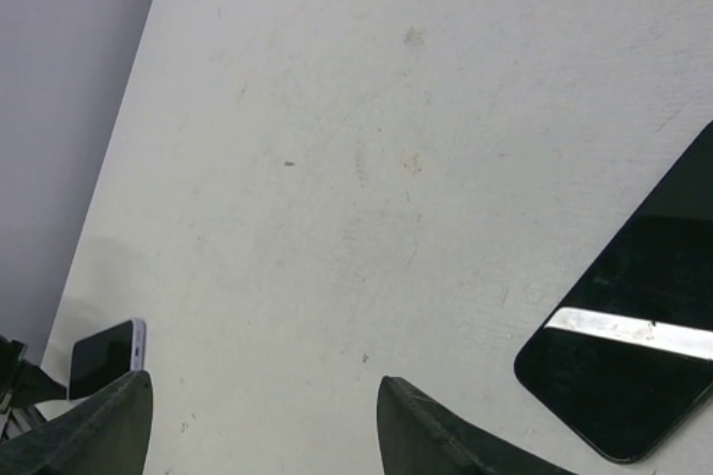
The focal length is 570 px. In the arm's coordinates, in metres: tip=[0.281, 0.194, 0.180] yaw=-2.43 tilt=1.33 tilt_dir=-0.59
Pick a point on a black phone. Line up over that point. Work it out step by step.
Black phone: at (640, 344)
Going straight down, the gripper lands at: (551, 446)
Offset right in the picture ≈ 0.045 m
Offset up in the picture ≈ 0.039 m
Picture right, in the arm's axes = (cos(yaw), sin(yaw)) = (cos(-2.43), sin(-2.43)) = (-0.757, -0.653)
Picture up, in the arm's axes = (-sin(yaw), cos(yaw)) = (0.653, -0.757)
Move = offset right × picture right + offset up × picture up = 0.045 × (-0.757, -0.653) + 0.039 × (0.653, -0.757) = (-0.009, -0.059) m
New position = tip + move = (0.281, 0.194) + (-0.009, -0.059) = (0.272, 0.135) m
Length of the move = √((-0.009)² + (-0.059)²) = 0.060 m
Lined up to begin with (within 0.02 m)? 0.060 ≥ 0.02, so no
